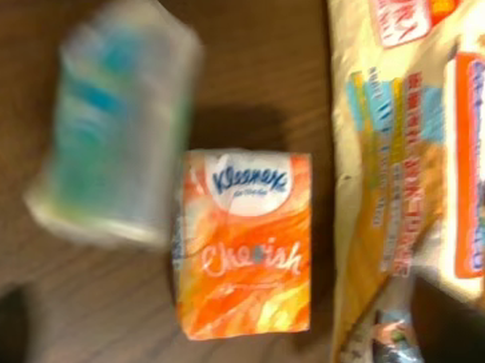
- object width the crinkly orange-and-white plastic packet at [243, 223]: 2.1 inches.
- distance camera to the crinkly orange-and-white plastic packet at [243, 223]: 6.6 inches.
